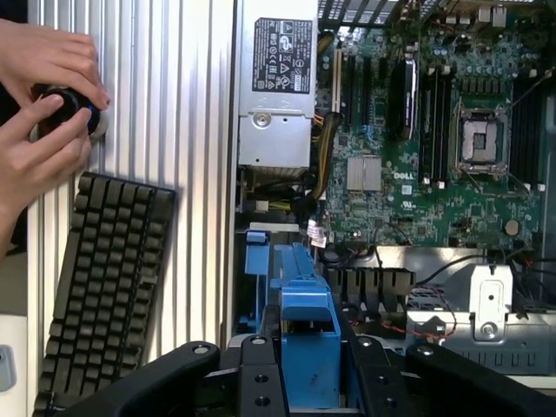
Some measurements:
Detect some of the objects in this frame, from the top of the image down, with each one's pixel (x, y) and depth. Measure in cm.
silver power supply: [279, 41], 29.6 cm
green motherboard: [386, 189], 45.3 cm
black keyboard: [112, 269], 43.4 cm

